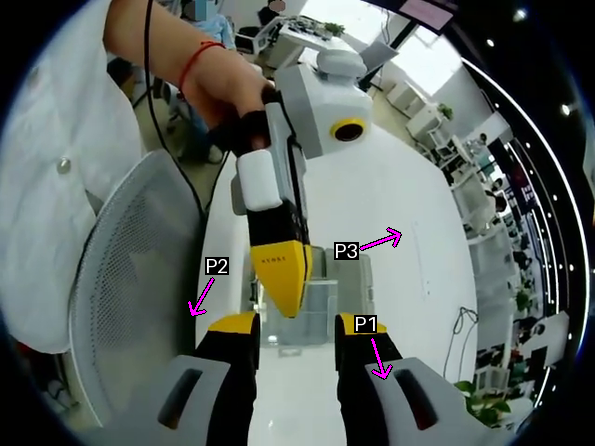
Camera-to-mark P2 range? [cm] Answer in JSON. {"estimate_cm": 24.8}
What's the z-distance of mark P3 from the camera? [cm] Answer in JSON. {"estimate_cm": 50.1}
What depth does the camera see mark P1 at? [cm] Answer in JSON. {"estimate_cm": 4.7}
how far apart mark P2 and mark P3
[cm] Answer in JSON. {"estimate_cm": 52.2}
